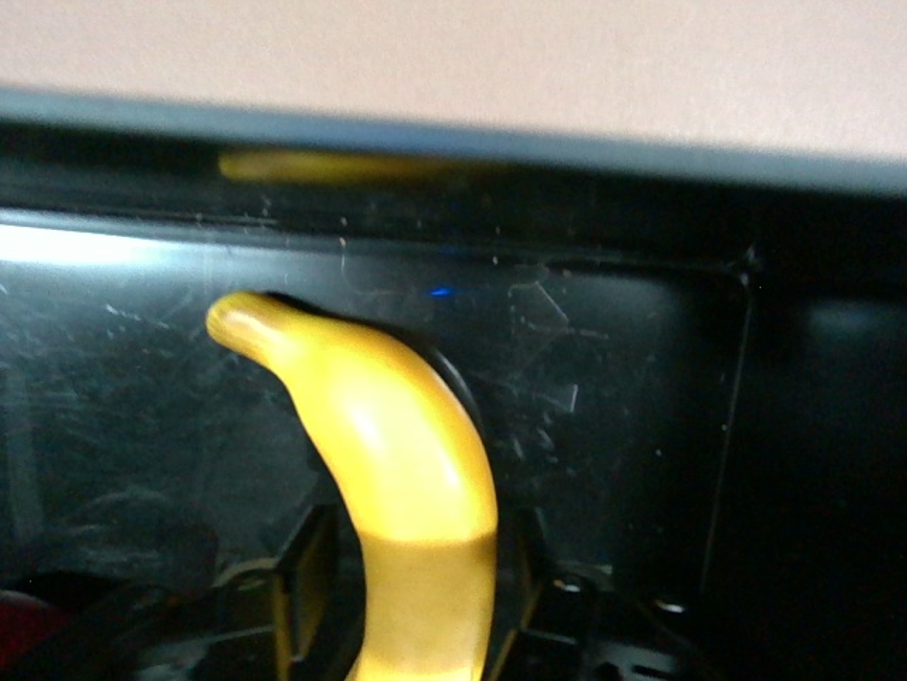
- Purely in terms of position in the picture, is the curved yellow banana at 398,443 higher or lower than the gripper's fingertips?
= Higher
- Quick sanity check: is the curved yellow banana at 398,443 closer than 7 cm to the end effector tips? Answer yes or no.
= Yes
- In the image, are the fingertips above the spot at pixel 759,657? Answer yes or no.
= Yes
